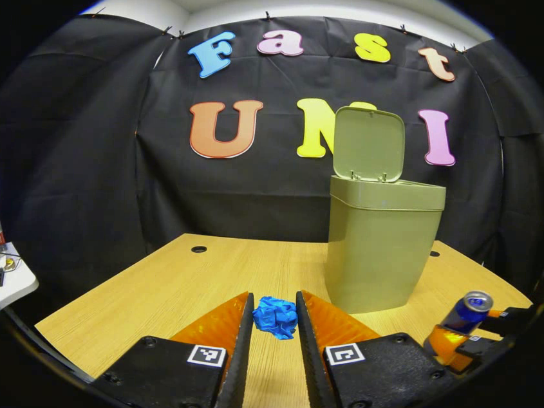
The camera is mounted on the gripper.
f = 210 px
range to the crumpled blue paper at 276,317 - 0.110 m
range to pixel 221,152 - 0.743 m
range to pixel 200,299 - 0.354 m
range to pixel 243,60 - 0.702 m
